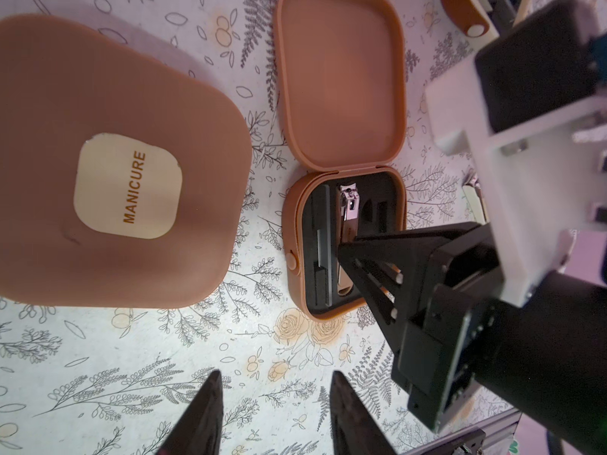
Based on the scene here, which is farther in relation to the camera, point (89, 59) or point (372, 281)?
point (372, 281)

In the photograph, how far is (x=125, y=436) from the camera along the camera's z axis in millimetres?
145

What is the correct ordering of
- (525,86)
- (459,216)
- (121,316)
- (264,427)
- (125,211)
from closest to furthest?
(525,86) → (125,211) → (121,316) → (264,427) → (459,216)

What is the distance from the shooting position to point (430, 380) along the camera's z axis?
0.10m

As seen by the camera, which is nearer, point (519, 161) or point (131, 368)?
point (519, 161)

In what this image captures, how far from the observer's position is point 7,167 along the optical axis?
0.268ft

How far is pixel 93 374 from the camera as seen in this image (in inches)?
5.13

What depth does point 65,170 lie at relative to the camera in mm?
92

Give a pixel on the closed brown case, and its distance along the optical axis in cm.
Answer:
[42,157], 8.7 cm

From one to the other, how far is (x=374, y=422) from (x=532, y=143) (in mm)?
88

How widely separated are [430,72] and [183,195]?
0.743 feet

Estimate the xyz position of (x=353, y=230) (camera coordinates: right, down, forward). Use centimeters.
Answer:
(3.7, 0.3, 20.0)

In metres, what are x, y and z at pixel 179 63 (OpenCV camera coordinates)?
(-0.064, -0.079, 0.128)

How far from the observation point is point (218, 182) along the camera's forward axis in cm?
12.5

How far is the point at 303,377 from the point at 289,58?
8.93 inches

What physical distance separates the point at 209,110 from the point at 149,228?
58mm

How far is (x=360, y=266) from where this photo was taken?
0.17 m

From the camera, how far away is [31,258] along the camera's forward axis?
90 mm
